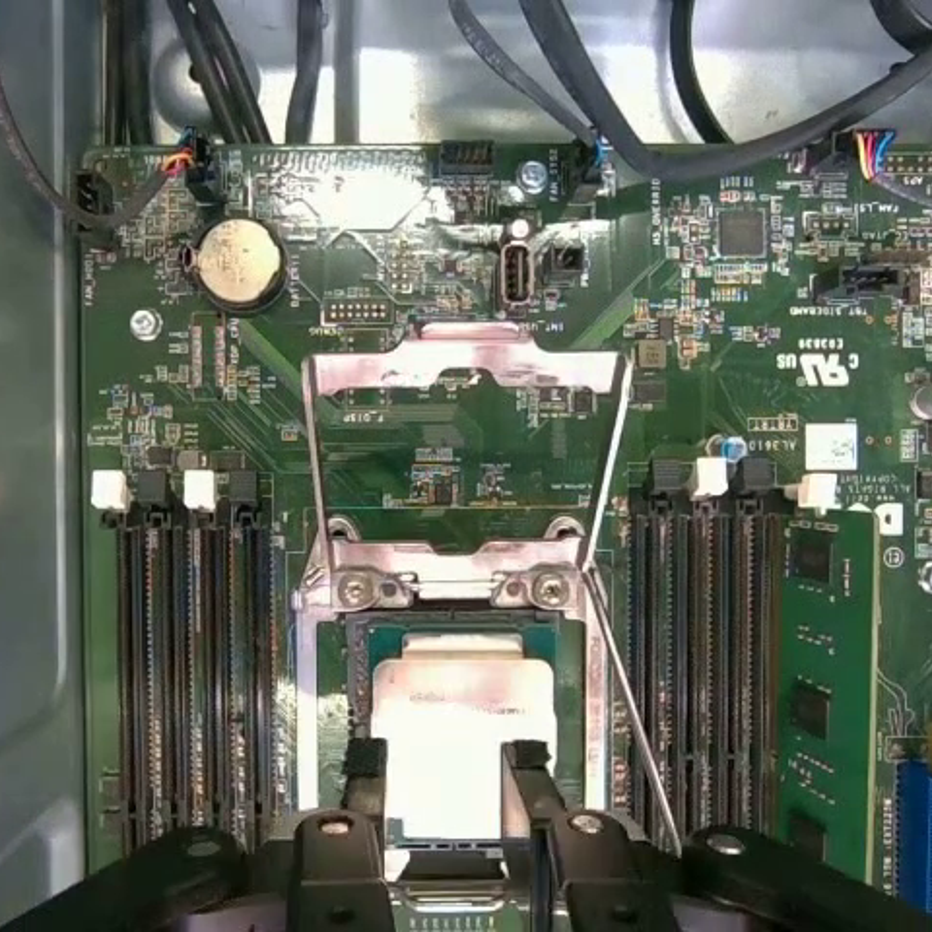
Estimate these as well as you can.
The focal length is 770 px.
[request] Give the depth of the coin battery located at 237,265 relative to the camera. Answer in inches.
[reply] ~7.2 in
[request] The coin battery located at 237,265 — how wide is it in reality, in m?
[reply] ~0.022 m
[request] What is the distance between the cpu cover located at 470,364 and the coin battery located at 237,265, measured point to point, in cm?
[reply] ~6.0 cm
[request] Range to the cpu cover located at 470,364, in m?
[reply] ~0.182 m
